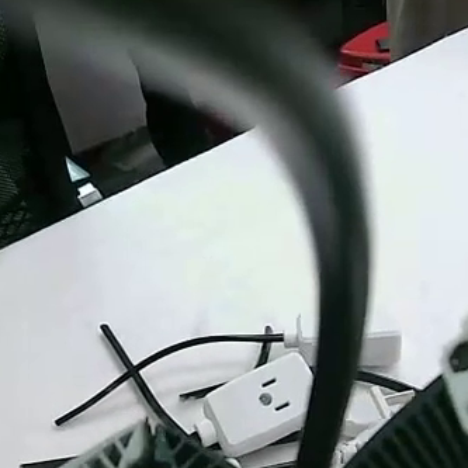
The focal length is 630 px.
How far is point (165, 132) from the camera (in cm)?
217.6
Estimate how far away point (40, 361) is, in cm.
37.7
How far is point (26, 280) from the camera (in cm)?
45.1
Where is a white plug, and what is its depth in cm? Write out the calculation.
Location: (259, 408)
Opposite edges: (241, 377), (272, 442)
Apparent span = √((272 - 241)² + (442 - 377)²) = 72 px
Physical span ≈ 3.1 cm
Depth = focal length · physical span / apparent span = 630 · 3.1 / 72 = 27.1 cm
